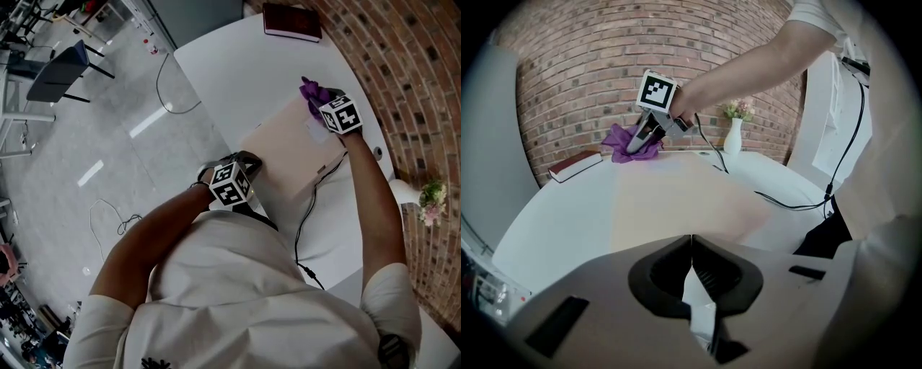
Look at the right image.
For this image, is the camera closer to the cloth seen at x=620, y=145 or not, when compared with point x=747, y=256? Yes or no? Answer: No
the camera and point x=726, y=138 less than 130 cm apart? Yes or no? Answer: Yes
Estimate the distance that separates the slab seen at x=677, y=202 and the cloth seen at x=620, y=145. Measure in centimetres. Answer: 21.4 cm
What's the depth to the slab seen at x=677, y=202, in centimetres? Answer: 16.4 cm
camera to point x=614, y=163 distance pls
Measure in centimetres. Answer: 42.0 cm
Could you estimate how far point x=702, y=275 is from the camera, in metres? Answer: 0.083 m
